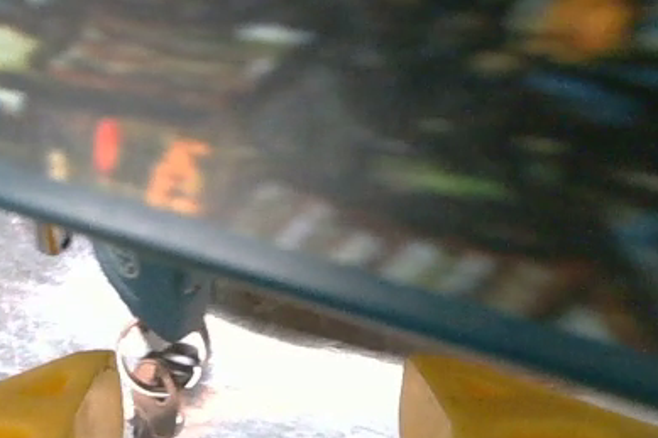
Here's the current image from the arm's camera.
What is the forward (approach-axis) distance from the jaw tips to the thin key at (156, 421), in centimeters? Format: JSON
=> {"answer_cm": 1.7}
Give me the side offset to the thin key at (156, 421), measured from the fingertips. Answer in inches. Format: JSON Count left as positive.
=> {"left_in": 0.8}
